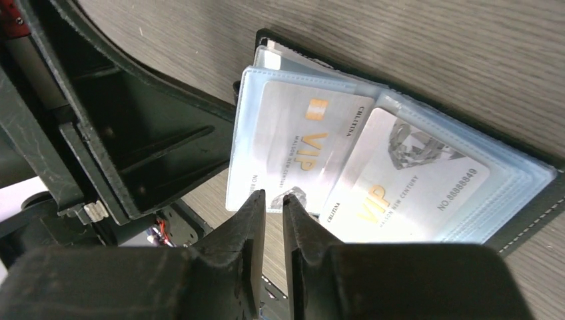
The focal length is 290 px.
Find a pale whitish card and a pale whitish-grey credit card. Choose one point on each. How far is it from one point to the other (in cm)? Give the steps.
Pale whitish card: pixel (408, 180), depth ≈ 13.1 cm
Pale whitish-grey credit card: pixel (310, 120), depth ≈ 13.7 cm
Offset across the image ≈ 5.3 cm
Depth offset = 13.7 - 13.1 = 0.6 cm
Straight-line distance = √(offset across the image² + depth offset²) = √(5.3² + 0.6²) = 5.3 cm
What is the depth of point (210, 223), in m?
0.312
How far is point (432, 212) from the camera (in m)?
0.129
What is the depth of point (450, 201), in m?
0.123
